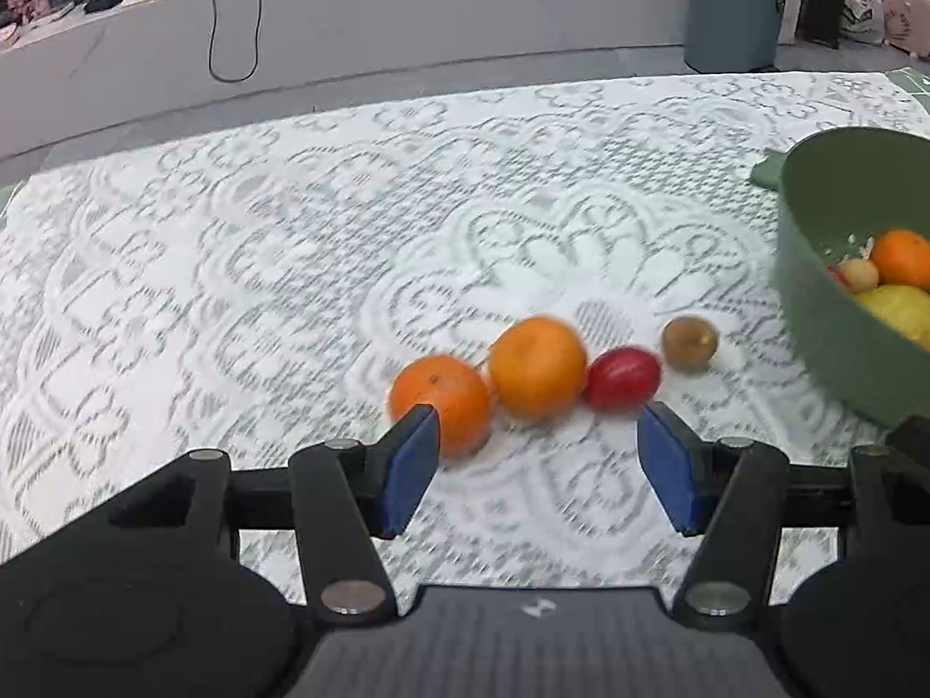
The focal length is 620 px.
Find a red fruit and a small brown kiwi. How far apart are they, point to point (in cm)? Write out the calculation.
Red fruit: at (623, 376), depth ≈ 27.1 cm
Small brown kiwi: at (689, 343), depth ≈ 29.2 cm
Gap across the image ≈ 3.7 cm
Depth gap = 29.2 − 27.1 = 2.1 cm
Straight-line distance = √(gap across the image² + depth gap²) = √(3.7² + 2.1²) = 4.3 cm
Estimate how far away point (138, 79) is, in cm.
129.3
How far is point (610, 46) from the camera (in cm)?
162.3
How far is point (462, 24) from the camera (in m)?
1.479
